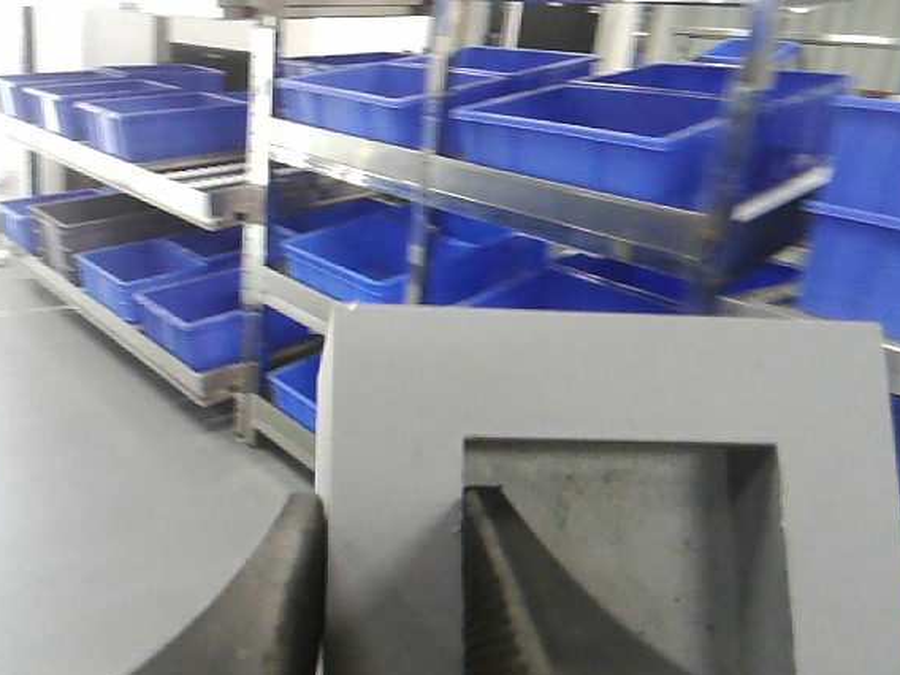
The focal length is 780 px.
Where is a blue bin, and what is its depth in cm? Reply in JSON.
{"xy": [122, 262], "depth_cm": 296.4}
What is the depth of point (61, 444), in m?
2.33
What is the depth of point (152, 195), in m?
2.38
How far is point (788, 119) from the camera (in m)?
1.26
